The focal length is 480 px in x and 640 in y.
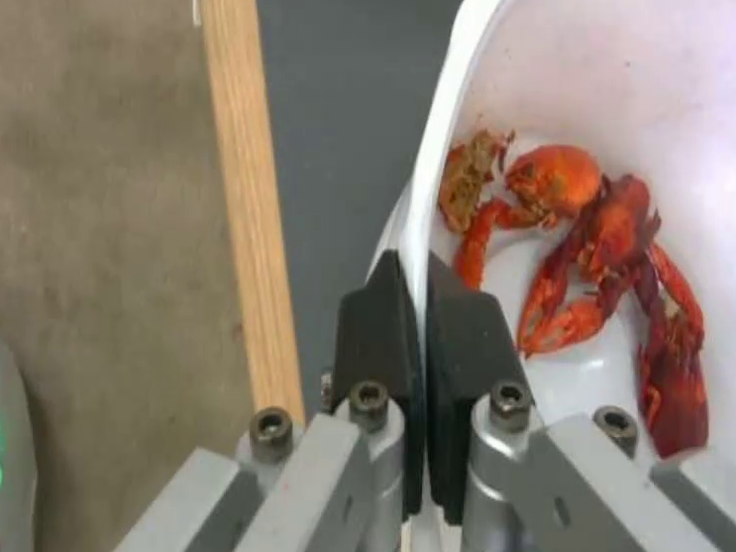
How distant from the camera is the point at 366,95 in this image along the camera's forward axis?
1.021 feet

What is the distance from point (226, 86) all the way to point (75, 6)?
1.06 meters

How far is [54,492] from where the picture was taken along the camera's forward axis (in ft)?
2.95

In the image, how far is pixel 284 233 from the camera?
277 mm

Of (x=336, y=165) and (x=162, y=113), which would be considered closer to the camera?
(x=336, y=165)

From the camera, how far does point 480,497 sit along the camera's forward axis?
0.09 metres

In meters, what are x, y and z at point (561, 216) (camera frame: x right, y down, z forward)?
(0.083, -0.019, 0.206)

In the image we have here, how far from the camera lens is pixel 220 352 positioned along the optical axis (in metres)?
1.02

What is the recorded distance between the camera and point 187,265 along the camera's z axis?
1.04m

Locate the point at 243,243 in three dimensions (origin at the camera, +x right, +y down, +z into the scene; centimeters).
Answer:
(-7.0, -1.4, 27.2)

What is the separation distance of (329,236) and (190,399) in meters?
0.81

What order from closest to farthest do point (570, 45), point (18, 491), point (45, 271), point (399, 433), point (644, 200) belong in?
point (399, 433), point (570, 45), point (644, 200), point (18, 491), point (45, 271)

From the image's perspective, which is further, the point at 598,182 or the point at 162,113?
the point at 162,113

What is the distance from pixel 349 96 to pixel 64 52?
1.05m

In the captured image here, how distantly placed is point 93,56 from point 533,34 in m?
1.17

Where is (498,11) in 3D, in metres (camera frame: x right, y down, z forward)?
(0.037, -0.055, 0.134)

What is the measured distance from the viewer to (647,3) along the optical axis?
171mm

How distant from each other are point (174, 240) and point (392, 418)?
1.05 meters

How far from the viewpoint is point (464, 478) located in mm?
97

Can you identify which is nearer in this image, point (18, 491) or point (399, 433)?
point (399, 433)

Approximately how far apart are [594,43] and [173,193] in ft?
3.37

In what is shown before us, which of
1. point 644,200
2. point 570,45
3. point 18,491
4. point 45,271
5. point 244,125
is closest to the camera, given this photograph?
point 570,45

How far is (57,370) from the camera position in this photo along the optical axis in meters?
0.94
